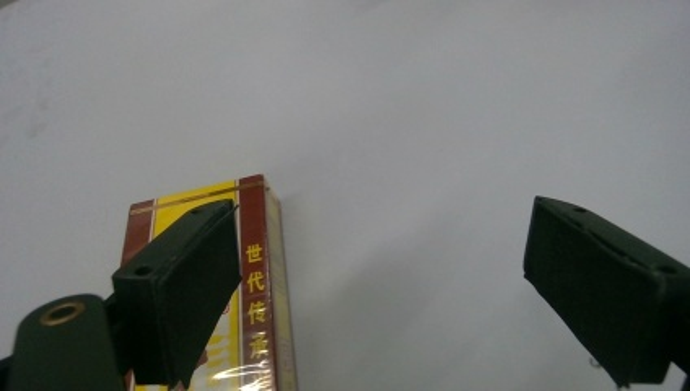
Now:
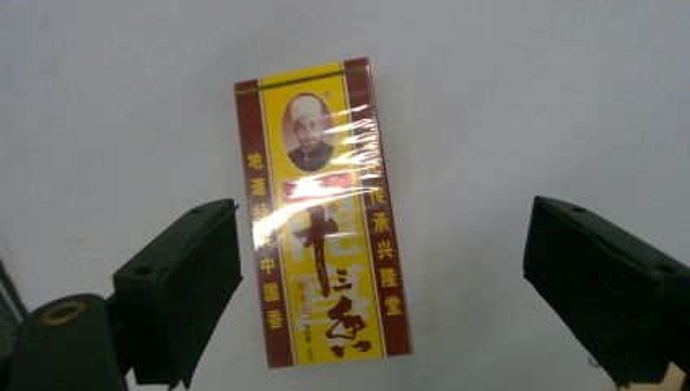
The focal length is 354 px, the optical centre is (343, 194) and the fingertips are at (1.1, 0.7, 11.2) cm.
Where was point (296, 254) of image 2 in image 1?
out of view
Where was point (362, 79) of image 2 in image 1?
[255, 192]
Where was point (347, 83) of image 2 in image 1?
[240, 197]
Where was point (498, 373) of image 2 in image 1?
out of view
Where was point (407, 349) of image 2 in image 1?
out of view
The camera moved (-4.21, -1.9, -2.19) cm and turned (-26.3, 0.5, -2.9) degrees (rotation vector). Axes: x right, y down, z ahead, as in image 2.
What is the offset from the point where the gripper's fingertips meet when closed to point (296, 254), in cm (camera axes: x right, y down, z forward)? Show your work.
Match in image 1: out of view, so can't triangulate
Depth ~ 14.1 cm
Right of the camera = (x - centre x) * depth / focal length = (296 - 343) * 14.1 / 354 = -1.9 cm
Down from the camera = (y - centre y) * depth / focal length = (254 - 194) * 14.1 / 354 = 2.4 cm
From the fingertips = (right, down, depth) - fingertips = (-1.9, 2.4, 14.1) - (1.1, 0.7, 11.2) = (-3.0, 1.7, 2.9) cm
Would the fingertips close on that exact spot? no
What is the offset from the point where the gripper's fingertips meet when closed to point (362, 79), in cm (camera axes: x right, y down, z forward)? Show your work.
Match in image 1: (255, 192)
Lens distortion: small
With the camera's turn undone = (255, 192) rotated by (26.3, -0.5, 2.9) degrees = (245, 11)
Parallax in x = 245 - 362 = -117 px
Pixels from centre = 245 - 343 = -98 px
Depth = (focal length * move right - pixels from centre * move ahead) / parallax = (354 * (-4.21) - (-98) * (-2.19)) / (-117) = (-1490.34 - 214.62) / (-117) = -1704.96 / (-117) = 14.6 cm
Right of the camera = (x - centre x) * depth / focal length = (362 - 343) * 14.6 / 354 = 0.8 cm
Down from the camera = (y - centre y) * depth / focal length = (79 - 194) * 14.6 / 354 = -4.7 cm
From the fingertips = (right, down, depth) - fingertips = (0.8, -4.7, 14.6) - (1.1, 0.7, 11.2) = (-0.3, -5.4, 3.4) cm
Would the fingertips close on that exact spot? no
